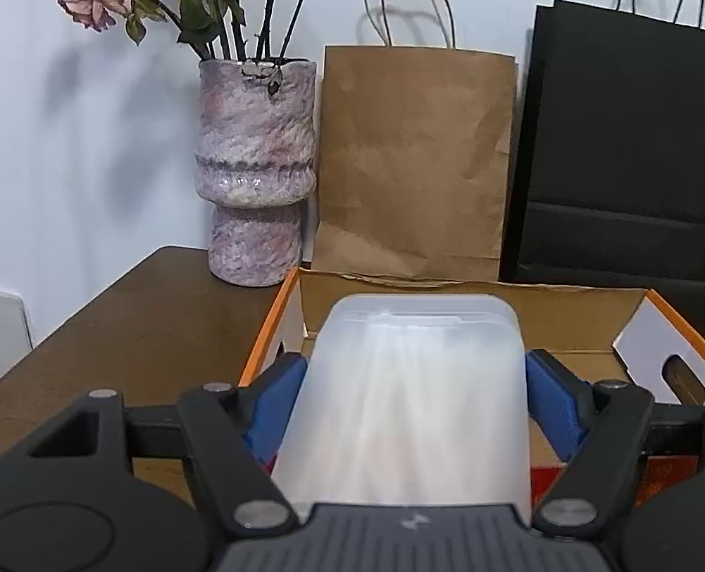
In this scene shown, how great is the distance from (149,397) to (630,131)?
0.485 m

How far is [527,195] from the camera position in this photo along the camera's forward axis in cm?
48.0

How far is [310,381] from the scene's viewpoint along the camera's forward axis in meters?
0.138

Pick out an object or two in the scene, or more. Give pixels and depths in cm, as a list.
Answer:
- brown paper bag [413,164]: 52.9 cm
- black paper bag [639,157]: 44.1 cm
- frosted translucent plastic box [413,396]: 13.0 cm

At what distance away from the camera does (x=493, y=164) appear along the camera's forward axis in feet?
1.694

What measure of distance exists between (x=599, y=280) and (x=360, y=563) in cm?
50.5

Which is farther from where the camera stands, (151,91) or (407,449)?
(151,91)

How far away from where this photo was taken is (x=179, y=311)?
511 millimetres

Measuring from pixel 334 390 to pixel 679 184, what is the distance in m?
0.463

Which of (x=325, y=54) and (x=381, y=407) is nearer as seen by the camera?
(x=381, y=407)

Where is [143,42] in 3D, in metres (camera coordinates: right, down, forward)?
(-0.281, -0.305, 0.592)

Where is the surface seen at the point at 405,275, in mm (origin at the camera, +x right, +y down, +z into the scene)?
(56, -11, 556)

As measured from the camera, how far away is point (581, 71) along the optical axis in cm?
42.4

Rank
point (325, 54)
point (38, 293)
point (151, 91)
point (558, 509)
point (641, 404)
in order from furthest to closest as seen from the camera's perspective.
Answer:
point (38, 293), point (151, 91), point (325, 54), point (641, 404), point (558, 509)

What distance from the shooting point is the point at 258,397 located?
0.379 feet

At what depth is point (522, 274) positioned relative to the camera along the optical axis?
507 millimetres

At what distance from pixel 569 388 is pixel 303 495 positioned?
65 millimetres

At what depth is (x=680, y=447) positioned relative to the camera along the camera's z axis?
0.279 feet
